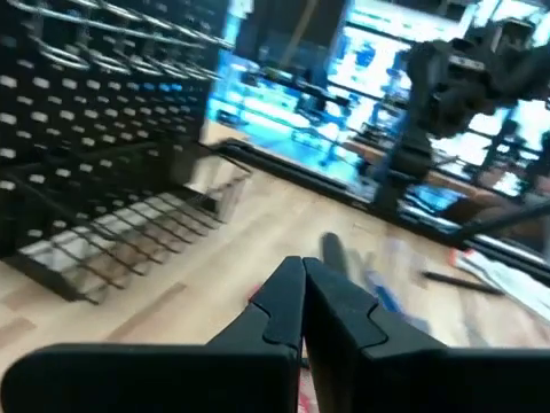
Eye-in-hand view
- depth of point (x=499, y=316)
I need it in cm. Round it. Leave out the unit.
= 47
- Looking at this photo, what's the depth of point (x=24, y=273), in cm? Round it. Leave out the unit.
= 31
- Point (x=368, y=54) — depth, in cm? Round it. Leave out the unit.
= 339
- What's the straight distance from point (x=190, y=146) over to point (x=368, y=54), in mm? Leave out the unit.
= 3308
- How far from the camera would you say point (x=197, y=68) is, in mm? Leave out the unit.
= 430
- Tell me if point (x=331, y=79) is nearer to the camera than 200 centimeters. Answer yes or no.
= no
